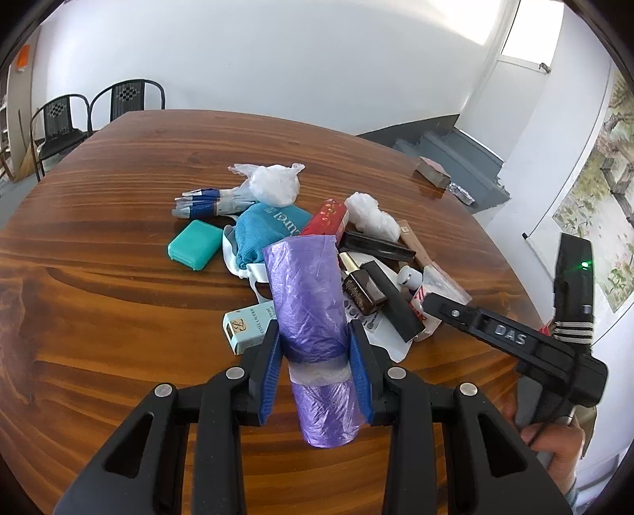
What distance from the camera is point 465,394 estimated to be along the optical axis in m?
0.059

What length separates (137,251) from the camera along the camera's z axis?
0.192 meters

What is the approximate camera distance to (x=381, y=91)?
1.454 metres

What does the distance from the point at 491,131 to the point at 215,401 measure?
215.4 centimetres

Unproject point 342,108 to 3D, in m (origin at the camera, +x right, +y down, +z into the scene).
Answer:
(0.223, -1.180, 1.561)

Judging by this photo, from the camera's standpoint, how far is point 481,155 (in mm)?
1387

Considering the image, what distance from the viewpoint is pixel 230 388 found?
0.221 feet

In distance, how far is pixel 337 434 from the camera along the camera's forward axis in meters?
0.096

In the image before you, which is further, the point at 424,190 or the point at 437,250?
the point at 424,190

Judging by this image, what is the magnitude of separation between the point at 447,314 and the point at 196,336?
0.628ft

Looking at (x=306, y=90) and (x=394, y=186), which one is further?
(x=306, y=90)

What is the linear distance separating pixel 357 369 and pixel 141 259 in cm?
20.9

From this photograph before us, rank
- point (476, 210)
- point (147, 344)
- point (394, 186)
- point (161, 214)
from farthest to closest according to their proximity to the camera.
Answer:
point (476, 210) > point (394, 186) > point (161, 214) > point (147, 344)

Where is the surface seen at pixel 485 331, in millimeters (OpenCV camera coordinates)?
(109, 42, 121)

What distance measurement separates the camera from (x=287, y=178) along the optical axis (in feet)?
0.710

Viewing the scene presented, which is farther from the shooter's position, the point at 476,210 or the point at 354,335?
the point at 476,210

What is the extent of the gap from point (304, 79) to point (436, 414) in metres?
1.887

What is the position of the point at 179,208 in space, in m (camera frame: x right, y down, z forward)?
(-0.134, -0.056, 0.215)

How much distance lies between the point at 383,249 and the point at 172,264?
8.59 inches

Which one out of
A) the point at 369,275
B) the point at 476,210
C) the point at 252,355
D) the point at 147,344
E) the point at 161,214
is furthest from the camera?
the point at 476,210

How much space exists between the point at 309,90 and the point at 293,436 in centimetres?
188.8

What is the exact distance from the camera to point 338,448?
0.134m

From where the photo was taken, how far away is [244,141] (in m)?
0.423
